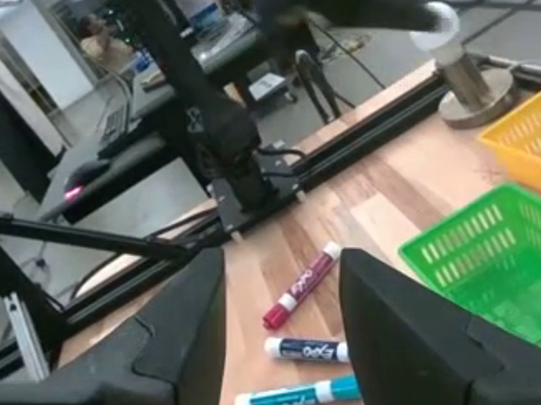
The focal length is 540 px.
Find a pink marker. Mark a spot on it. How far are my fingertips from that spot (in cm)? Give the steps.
Where the fingertips would meet: pixel (282, 265), depth ≈ 10.9 cm
Pink marker: pixel (316, 271), depth ≈ 57.0 cm
Forward = object depth − fingertip depth = 57.0 − 10.9 = 46.1 cm
Right of the fingertips ≈ 8.0 cm
Down from the fingertips ≈ 8.5 cm
Straight-line distance = √(forward² + right² + down²) = √(46.1² + 8.0² + 8.5²) = 47.6 cm
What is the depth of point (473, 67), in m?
0.649
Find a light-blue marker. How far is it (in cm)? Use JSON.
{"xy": [256, 404], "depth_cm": 45.6}
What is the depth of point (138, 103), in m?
1.296
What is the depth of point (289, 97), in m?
3.624
